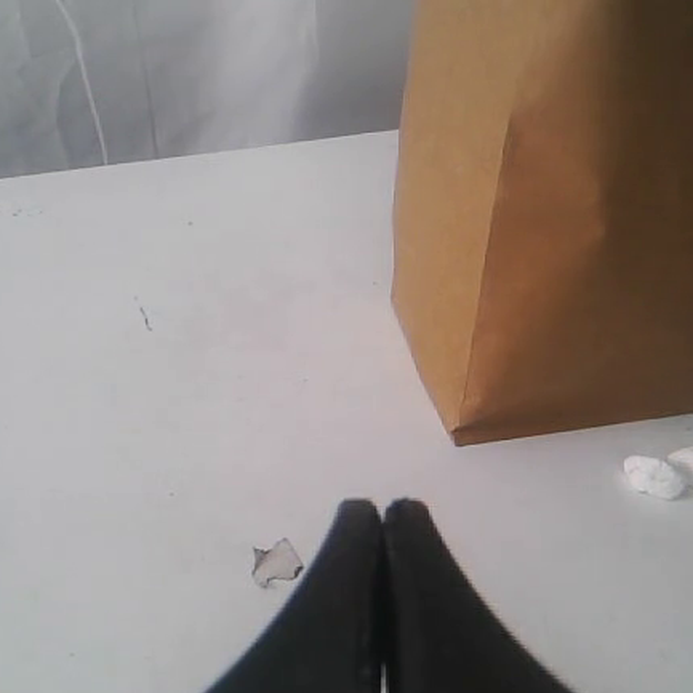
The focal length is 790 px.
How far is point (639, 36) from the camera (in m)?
0.276
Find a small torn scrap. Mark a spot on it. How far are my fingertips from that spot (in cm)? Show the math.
Where the fingertips would meet: pixel (381, 557), depth ≈ 12.0 cm
Small torn scrap: pixel (274, 559), depth ≈ 33.3 cm
Ahead = object depth − fingertip depth = 33.3 − 12.0 = 21.3 cm
Right of the fingertips ≈ -4.2 cm
Down from the fingertips ≈ 5.8 cm
Distance = √(ahead² + right² + down²) = √(21.3² + (-4.2)² + 5.8²) = 22.5 cm
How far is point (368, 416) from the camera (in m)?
0.413
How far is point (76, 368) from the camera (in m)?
0.447
